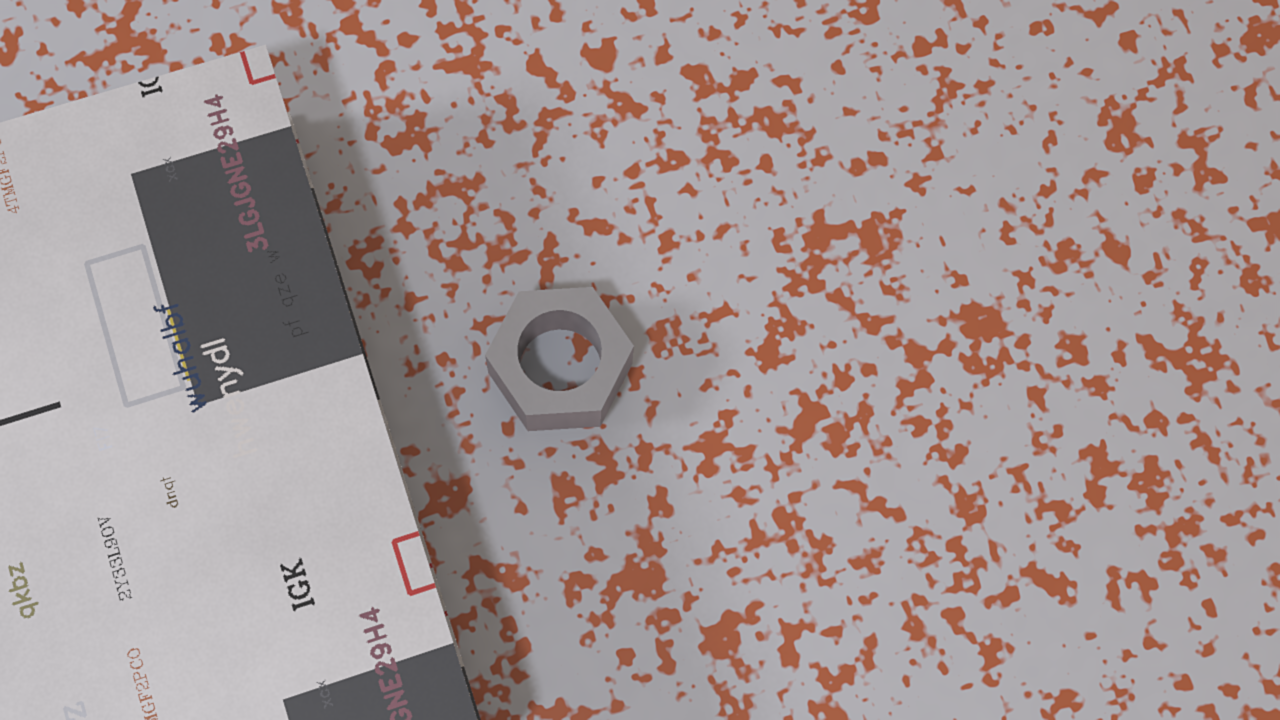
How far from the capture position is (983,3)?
435mm

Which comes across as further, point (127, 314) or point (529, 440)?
point (529, 440)

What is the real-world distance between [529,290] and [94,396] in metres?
0.09

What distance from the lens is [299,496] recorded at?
1.198ft

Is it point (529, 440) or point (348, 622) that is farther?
point (529, 440)

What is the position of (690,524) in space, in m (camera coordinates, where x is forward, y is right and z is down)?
(0.402, 0.010, 0.033)

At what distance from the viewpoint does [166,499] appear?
1.196 feet

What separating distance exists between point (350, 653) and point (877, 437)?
0.12 meters

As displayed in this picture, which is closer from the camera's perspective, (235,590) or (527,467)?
(235,590)

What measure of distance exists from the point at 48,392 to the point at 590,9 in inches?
5.62

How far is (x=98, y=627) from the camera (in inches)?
14.08

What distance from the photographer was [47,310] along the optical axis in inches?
14.71

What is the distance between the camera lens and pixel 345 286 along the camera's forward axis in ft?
1.36

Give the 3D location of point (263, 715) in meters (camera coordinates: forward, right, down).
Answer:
(0.354, -0.067, 0.063)

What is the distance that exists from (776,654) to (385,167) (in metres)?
0.13

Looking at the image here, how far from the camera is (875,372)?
0.41 m

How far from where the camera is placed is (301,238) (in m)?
0.38

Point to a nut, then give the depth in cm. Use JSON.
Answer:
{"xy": [547, 317], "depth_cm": 40.3}
